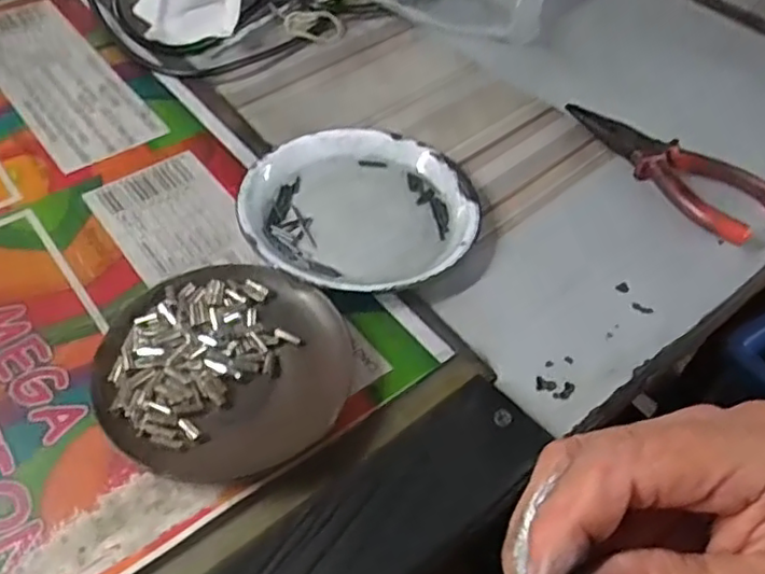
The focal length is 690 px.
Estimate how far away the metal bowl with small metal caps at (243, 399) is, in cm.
32.3
